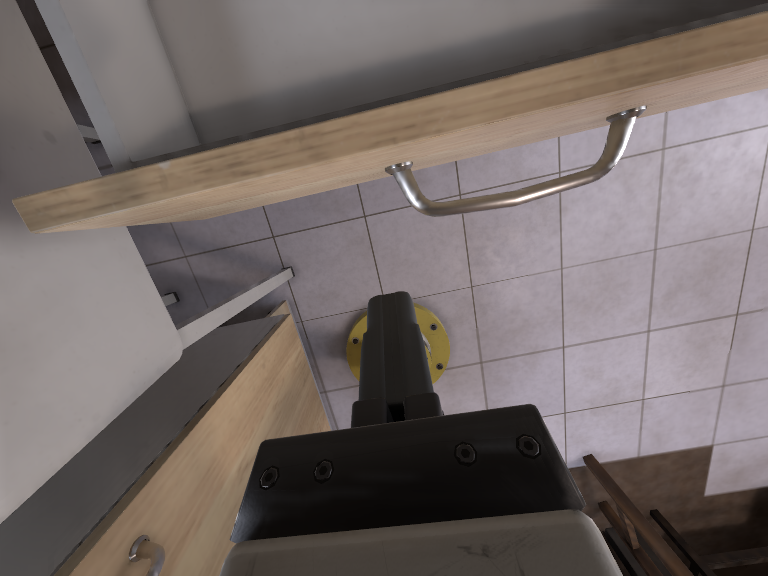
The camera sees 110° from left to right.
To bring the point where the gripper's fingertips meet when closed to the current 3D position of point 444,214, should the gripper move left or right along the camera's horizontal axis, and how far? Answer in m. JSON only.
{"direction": "right", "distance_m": 0.042}

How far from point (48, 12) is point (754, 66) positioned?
349 millimetres

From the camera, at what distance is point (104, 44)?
156 millimetres

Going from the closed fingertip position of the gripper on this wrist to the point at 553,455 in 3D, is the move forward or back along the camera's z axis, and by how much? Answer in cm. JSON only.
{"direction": "back", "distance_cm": 7.6}

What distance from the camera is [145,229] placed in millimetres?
853

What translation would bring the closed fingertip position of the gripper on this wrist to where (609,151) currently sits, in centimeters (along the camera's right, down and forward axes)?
(15.6, -10.5, 6.1)

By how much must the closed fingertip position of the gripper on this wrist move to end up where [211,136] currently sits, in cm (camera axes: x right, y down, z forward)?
(-14.6, -13.4, 9.3)

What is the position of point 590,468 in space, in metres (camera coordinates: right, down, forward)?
(0.839, 0.734, 1.098)

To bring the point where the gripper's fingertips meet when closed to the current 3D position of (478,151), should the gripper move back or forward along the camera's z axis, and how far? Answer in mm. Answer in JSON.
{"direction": "forward", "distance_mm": 93}

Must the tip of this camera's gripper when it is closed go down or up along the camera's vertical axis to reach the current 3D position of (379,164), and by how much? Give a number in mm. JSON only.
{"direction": "up", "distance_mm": 87}

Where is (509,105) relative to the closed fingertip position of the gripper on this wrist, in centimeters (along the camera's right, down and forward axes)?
(5.4, -9.2, -0.7)

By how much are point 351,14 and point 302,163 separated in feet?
0.52

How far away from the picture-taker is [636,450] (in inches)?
44.40

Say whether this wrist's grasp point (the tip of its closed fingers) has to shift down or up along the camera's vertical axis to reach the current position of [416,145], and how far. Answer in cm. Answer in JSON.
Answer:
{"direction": "up", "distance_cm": 8.0}

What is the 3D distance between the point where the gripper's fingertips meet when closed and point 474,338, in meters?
0.92

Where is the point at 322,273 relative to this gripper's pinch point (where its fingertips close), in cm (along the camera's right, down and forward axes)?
(-20.8, -5.7, 76.8)

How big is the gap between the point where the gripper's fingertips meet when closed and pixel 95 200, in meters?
0.16

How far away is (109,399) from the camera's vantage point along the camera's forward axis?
0.907 feet

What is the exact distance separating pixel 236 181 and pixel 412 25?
18.5cm

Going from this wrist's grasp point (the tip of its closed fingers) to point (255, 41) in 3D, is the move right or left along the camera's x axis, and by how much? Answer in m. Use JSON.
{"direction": "left", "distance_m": 0.101}
